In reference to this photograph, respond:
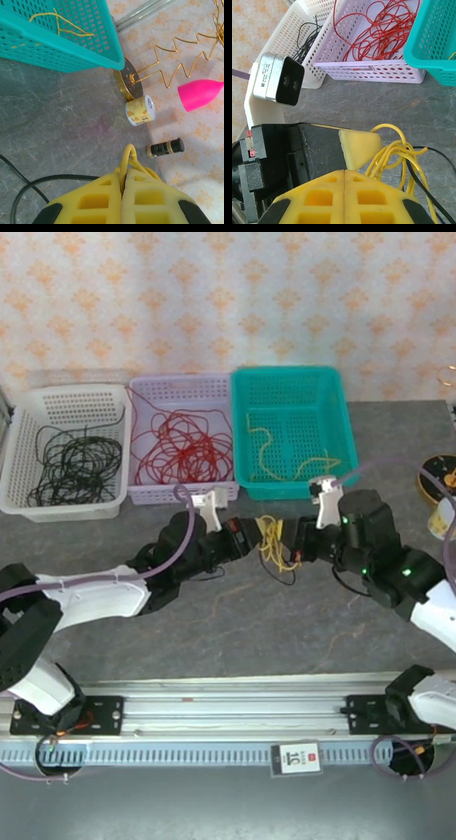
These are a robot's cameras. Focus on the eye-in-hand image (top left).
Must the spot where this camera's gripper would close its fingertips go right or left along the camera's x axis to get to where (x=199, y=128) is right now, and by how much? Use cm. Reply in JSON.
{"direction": "right", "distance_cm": 28.1}

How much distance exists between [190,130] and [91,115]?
1.255 feet

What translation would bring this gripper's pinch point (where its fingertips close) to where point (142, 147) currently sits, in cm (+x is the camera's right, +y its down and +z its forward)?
(8.1, 6.8, 43.7)

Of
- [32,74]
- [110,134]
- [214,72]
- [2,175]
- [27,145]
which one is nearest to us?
[2,175]

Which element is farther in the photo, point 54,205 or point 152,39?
point 152,39

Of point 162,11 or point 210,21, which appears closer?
point 210,21

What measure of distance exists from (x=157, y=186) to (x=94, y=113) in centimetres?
32.0

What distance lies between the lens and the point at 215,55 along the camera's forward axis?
1.857ft

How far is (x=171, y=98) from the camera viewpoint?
24.97 inches

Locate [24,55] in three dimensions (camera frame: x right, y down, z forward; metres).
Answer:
(-0.111, -0.072, 0.239)

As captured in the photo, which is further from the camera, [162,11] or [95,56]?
[162,11]

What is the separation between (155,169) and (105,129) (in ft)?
0.859

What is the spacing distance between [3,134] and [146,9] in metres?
0.655

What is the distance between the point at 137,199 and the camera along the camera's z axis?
6.6cm

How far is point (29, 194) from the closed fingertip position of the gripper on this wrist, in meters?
0.177

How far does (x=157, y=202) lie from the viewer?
71mm

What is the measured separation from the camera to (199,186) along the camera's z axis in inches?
22.80

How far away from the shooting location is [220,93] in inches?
21.90

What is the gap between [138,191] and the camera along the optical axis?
70 mm

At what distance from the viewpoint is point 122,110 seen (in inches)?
19.63

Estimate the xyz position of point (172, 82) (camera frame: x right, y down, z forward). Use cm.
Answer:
(21.5, -10.3, 63.5)

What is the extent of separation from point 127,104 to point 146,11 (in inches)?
15.36

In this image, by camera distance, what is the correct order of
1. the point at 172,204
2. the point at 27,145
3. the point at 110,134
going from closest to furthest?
the point at 172,204 → the point at 27,145 → the point at 110,134

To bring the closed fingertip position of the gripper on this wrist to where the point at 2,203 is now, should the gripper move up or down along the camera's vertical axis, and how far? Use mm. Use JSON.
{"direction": "down", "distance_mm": 60}

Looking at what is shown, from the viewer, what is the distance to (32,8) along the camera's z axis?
1.065 feet

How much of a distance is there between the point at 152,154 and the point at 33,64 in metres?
0.400

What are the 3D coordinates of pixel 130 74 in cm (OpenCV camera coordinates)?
(6.1, -12.0, 58.4)
